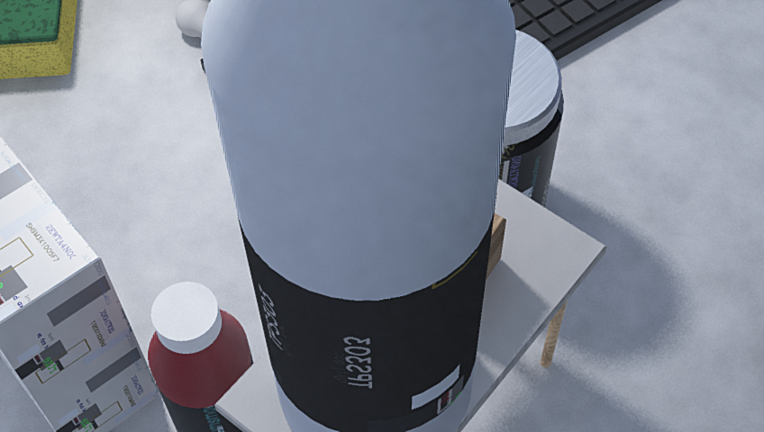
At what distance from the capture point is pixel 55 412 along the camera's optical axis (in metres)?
0.57

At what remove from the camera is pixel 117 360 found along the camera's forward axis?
1.899 ft

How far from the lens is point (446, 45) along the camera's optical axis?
0.949ft

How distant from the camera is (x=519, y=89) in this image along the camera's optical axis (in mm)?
590

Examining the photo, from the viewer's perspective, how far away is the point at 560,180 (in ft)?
2.33

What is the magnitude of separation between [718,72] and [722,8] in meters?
0.06

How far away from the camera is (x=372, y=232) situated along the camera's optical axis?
1.073ft

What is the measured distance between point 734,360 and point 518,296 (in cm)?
17.6

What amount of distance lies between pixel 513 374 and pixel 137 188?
0.26m

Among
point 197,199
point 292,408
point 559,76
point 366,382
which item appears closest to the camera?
point 366,382

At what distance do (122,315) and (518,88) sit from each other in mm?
230

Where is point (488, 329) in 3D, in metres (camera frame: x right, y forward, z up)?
(0.049, 0.528, -0.053)

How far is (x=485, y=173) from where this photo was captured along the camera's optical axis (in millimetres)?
335

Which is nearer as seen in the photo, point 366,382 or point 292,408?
point 366,382

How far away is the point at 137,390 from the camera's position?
2.013 ft

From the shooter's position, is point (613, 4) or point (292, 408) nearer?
point (292, 408)

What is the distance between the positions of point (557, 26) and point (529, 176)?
17.8cm

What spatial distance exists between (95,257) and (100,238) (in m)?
0.19

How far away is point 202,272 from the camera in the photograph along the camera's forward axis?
2.223 feet

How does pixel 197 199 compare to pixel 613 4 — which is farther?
pixel 613 4

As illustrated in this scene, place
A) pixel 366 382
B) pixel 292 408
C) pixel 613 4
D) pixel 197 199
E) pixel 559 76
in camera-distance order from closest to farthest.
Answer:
pixel 366 382, pixel 292 408, pixel 559 76, pixel 197 199, pixel 613 4

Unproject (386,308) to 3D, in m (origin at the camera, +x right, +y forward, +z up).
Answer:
(0.002, 0.367, -0.030)

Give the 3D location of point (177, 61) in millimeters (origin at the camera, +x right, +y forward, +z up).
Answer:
(-137, 766, 104)
